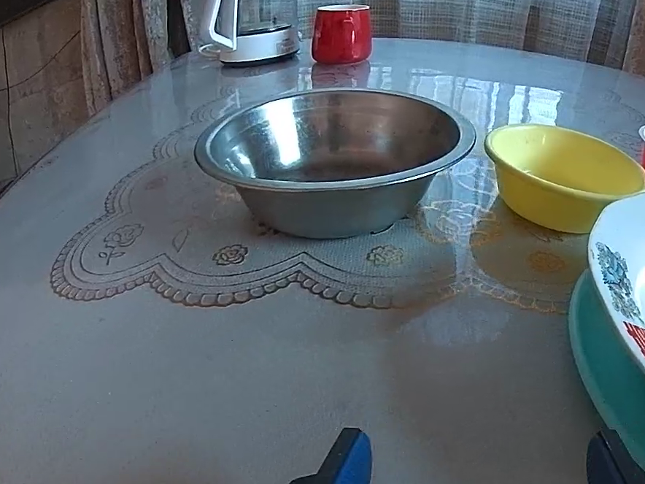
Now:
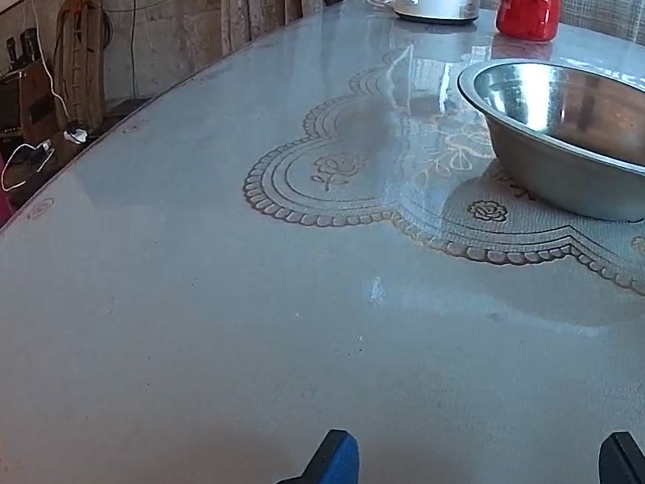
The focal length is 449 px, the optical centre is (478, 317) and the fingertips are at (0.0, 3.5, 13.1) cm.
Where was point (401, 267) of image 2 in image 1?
[148, 326]
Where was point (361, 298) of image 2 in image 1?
[113, 362]
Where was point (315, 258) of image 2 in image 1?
[88, 330]
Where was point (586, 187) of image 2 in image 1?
[309, 213]
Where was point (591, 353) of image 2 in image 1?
[290, 378]
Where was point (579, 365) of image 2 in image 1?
[276, 392]
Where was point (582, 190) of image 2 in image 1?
[306, 217]
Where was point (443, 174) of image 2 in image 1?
[203, 227]
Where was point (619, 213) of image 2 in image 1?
[354, 228]
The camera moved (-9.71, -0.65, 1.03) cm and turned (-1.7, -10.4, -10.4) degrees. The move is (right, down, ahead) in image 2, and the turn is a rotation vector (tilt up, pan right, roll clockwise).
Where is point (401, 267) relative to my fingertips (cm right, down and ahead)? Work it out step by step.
Match in image 1: (148, 326)
Lens distortion: too large to triangulate
Depth ≈ 20.2 cm
Right of the camera = (x − centre x) × depth ÷ focal length = (401 − 478) × 20.2 ÷ 449 = -3.5 cm
Down from the camera = (y − centre y) × depth ÷ focal length = (267 − 317) × 20.2 ÷ 449 = -2.2 cm
From the fingertips = (right, down, depth) − fingertips = (-3.5, -2.2, 20.2) − (0.0, 3.5, 13.1) = (-3.5, -5.7, 7.1) cm
Between the fingers? no
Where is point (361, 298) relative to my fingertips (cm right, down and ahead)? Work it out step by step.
Match in image 1: (113, 362)
Lens distortion: too large to triangulate
Depth ≈ 18.6 cm
Right of the camera ≈ -5.0 cm
Down from the camera ≈ -0.8 cm
From the fingertips = (right, down, depth) − fingertips = (-5.0, -0.8, 18.6) − (0.0, 3.5, 13.1) = (-5.0, -4.3, 5.5) cm
Between the fingers? no
